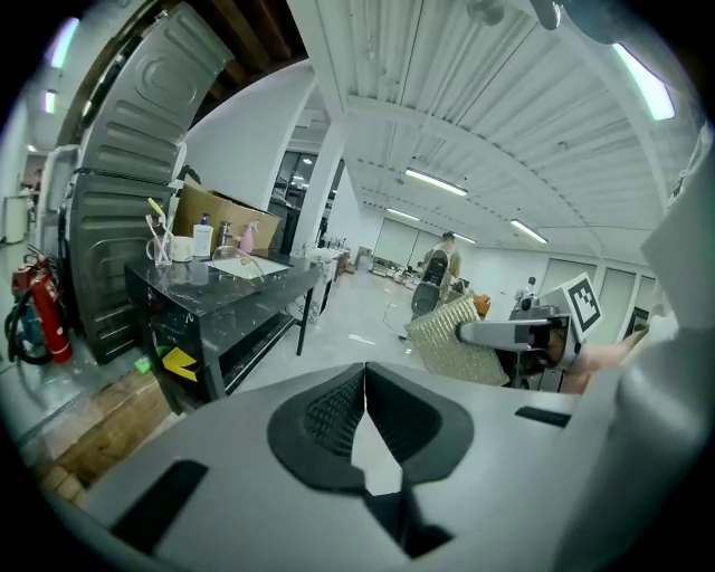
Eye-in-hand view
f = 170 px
Q: distance between point (375,255) and point (301,143)?
(A) 6.9 meters
(B) 4.0 meters
(B)
Need depth of point (301,143) from the camera.
(A) 3.8 meters
(B) 1.9 meters
(A)
Give the depth of point (336,284) relative to the camera.
(A) 3.9 meters
(B) 5.6 meters
(A)
Please tell me the depth of point (486,199) as seen from the camera.
(A) 3.0 meters
(B) 5.0 meters
(A)
Hey, which is nearer the camera, point (360,438) or point (403,133)?
(A) point (360,438)
(B) point (403,133)
(A)
Estimate the distance between the camera and point (431,322).
(A) 0.2 meters
(B) 0.1 meters
(A)
